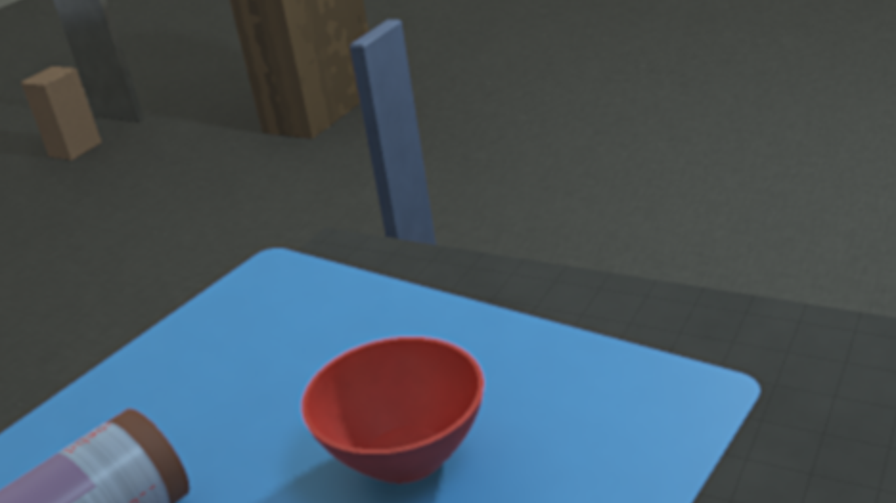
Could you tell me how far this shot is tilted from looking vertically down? 60°
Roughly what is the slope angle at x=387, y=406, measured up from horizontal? 53°
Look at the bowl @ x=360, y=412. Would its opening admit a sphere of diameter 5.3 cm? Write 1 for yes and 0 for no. 1
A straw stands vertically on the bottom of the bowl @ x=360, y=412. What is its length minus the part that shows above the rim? 4.8 cm
